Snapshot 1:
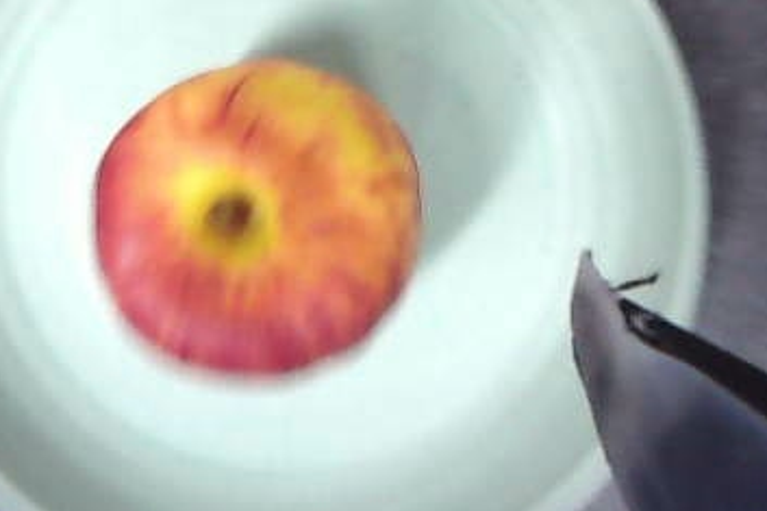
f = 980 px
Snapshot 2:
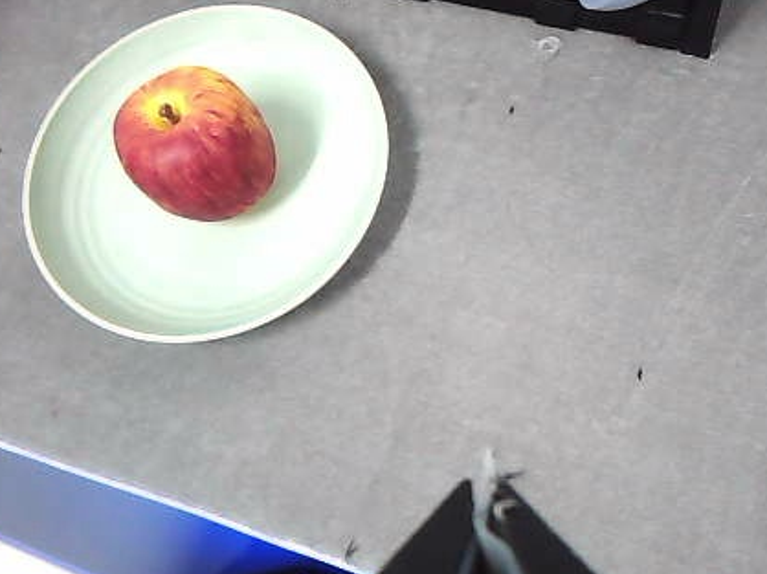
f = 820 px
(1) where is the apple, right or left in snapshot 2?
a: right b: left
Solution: b: left
